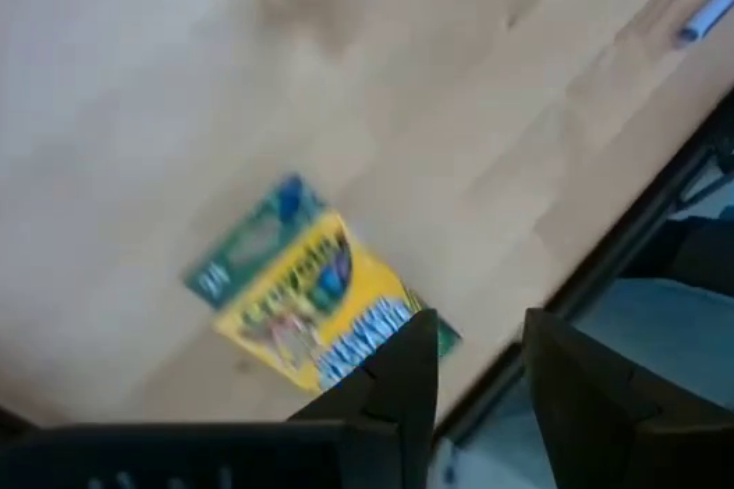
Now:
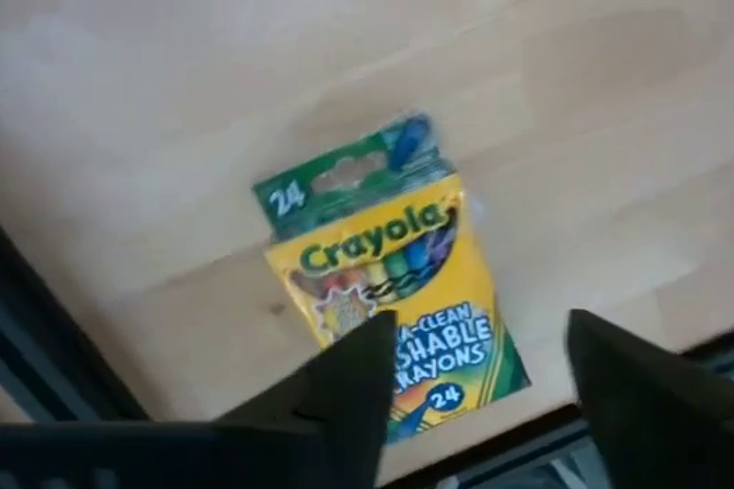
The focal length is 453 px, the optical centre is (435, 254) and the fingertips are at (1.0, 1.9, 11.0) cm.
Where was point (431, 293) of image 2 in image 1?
[351, 301]
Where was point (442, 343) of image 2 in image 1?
[377, 335]
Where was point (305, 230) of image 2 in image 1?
[237, 297]
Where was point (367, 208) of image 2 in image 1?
[278, 262]
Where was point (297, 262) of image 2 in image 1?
[240, 322]
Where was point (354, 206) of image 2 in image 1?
[268, 264]
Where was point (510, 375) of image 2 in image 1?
[442, 337]
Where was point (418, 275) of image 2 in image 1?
[336, 294]
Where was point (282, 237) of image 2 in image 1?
[221, 310]
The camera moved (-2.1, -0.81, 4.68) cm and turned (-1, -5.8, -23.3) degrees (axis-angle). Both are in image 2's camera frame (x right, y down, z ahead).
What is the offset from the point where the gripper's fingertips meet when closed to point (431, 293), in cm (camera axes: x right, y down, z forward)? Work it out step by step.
Same point in image 1: (351, 301)
Lens distortion: small
With the camera's turn undone = (351, 301) rotated by (1, 5.8, 23.3) degrees = (387, 265)
Parallax in x = 387 - 431 = -44 px
Pixels from centre = 387 - 435 = -48 px
Depth = (focal length * move right - pixels from centre * move ahead) / parallax = (453 * (-2.1) - (-48) * 4.68) / (-44) = (-951.3 - (-224.64)) / (-44) = -726.66 / (-44) = 16.5 cm
Right of the camera = (x - centre x) * depth / focal length = (431 - 435) * 16.5 / 453 = -0.1 cm
Down from the camera = (y - centre y) * depth / focal length = (293 - 254) * 16.5 / 453 = 1.4 cm
From the fingertips = (right, down, depth) - fingertips = (-0.1, 1.4, 16.5) - (1.0, 1.9, 11.0) = (-1.1, -0.5, 5.5) cm
If I closed now, would that point be between the fingertips? no
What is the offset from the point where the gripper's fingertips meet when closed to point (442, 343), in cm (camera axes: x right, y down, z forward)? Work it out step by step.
Same point in image 1: (377, 335)
Lens distortion: small
With the camera's turn undone = (377, 335) rotated by (1, 5.8, 23.3) degrees = (397, 306)
Parallax in x = 397 - 442 = -45 px
Pixels from centre = 397 - 435 = -38 px
Depth = (focal length * move right - pixels from centre * move ahead) / parallax = (453 * (-2.1) - (-38) * 4.68) / (-45) = (-951.3 - (-177.84)) / (-45) = -773.46 / (-45) = 17.2 cm
Right of the camera = (x - centre x) * depth / focal length = (442 - 435) * 17.2 / 453 = 0.3 cm
Down from the camera = (y - centre y) * depth / focal length = (343 - 254) * 17.2 / 453 = 3.4 cm
From the fingertips = (right, down, depth) - fingertips = (0.3, 3.4, 17.2) - (1.0, 1.9, 11.0) = (-0.7, 1.5, 6.2) cm
If I closed now, would that point be between the fingertips? no
